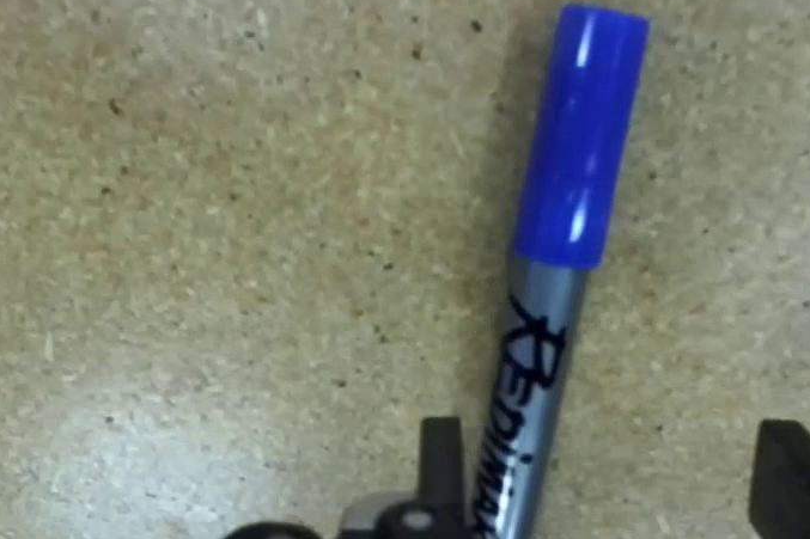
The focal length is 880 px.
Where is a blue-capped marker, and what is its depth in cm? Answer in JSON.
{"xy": [603, 35], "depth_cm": 15.7}
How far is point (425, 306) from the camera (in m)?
0.19
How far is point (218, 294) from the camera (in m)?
0.19
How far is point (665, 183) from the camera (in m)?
0.18
